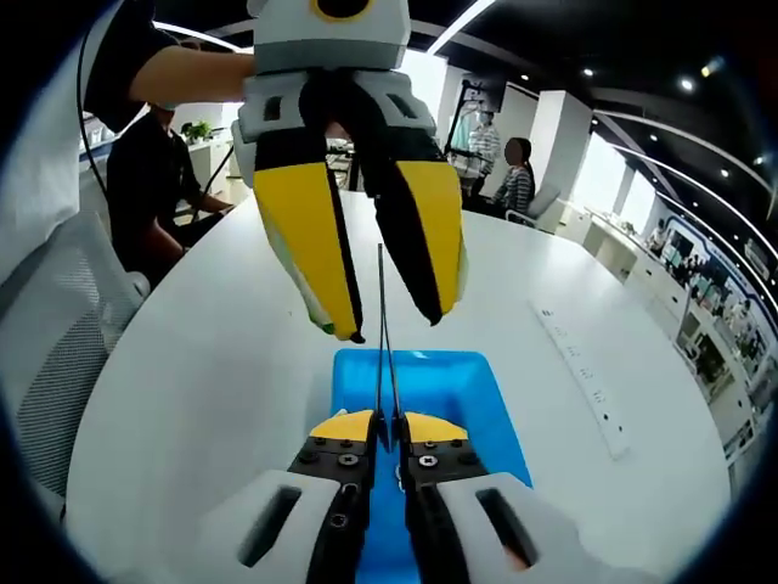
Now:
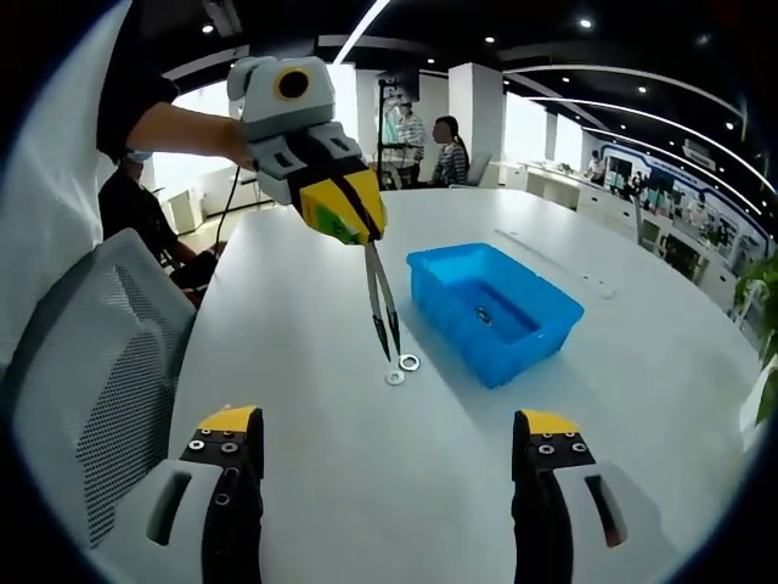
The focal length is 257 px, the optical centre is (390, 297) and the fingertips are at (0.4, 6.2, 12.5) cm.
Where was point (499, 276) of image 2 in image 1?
[473, 397]
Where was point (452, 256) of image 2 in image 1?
[424, 365]
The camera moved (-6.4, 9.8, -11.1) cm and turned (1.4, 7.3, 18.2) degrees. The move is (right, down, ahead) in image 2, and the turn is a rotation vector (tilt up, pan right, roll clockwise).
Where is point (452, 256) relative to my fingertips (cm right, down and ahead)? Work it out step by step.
Same point in image 1: (424, 365)
Lens distortion: small
With the camera's turn undone = (424, 365) rotated by (-1.4, -7.3, -18.2) degrees = (412, 362)
Shift in y = 362 - 256 = 106 px
Pixels from centre = 362 - 297 = 65 px
Depth = (focal length * move down - pixels from centre * move ahead) / shift = (257 * 9.8 - 65 * (-11.1)) / 106 = (2518.6 - (-721.5)) / 106 = 3240.1 / 106 = 30.6 cm
Right of the camera: about 7.6 cm
Down from the camera: about -5.1 cm
From the fingertips = (right, down, depth) - fingertips = (7.6, -5.1, 30.6) - (0.4, 6.2, 12.5) = (7.2, -11.3, 18.1) cm
Would the fingertips close on that exact spot? no
